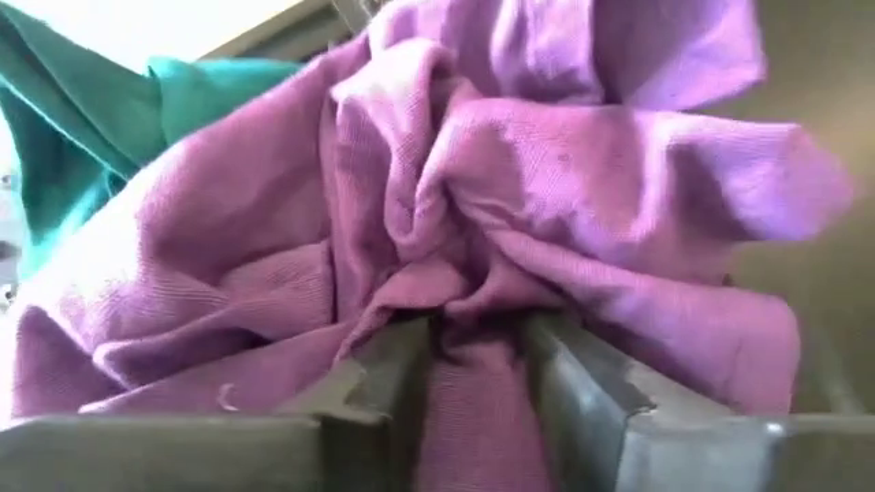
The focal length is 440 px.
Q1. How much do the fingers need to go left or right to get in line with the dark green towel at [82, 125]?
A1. 10.5 cm left

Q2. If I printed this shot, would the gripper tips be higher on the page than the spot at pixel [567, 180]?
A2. no

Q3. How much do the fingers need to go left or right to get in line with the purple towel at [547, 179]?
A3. 1.1 cm right

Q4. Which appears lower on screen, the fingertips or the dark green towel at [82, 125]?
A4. the fingertips

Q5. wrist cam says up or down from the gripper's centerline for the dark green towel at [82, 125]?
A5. up

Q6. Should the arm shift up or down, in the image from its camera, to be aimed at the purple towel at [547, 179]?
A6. up

